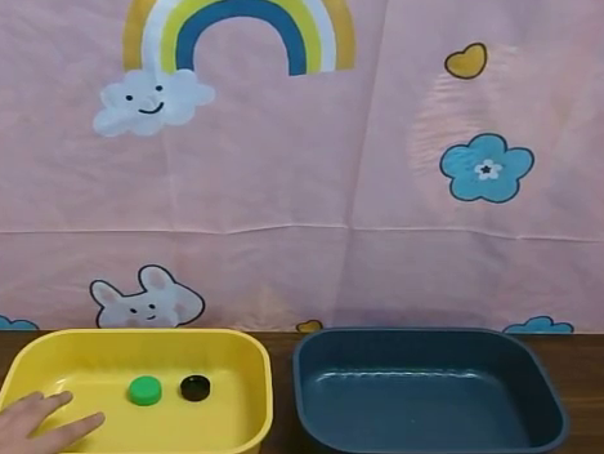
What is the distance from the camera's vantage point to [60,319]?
0.69 m

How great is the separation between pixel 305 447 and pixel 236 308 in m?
0.19

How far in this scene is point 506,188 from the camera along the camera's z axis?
0.61 m

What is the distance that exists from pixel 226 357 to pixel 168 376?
2.56 inches

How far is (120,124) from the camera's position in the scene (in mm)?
542

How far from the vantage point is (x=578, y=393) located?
2.152 feet

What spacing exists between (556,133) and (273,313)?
1.151ft

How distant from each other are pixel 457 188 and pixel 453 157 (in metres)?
0.04

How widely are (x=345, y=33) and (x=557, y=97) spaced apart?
7.73 inches

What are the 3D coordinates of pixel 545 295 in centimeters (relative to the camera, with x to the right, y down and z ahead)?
(27.2, 8.6, 70.6)

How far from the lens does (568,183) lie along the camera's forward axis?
0.61 meters

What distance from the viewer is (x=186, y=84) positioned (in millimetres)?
527

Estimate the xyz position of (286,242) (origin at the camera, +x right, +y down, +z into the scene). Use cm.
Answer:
(-1.7, 1.9, 63.7)

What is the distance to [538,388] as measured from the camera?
589mm

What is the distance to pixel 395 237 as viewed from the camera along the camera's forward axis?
2.122 ft

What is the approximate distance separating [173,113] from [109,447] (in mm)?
337

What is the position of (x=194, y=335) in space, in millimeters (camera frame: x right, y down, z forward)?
(-114, 128, 643)

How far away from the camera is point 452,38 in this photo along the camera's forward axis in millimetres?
523
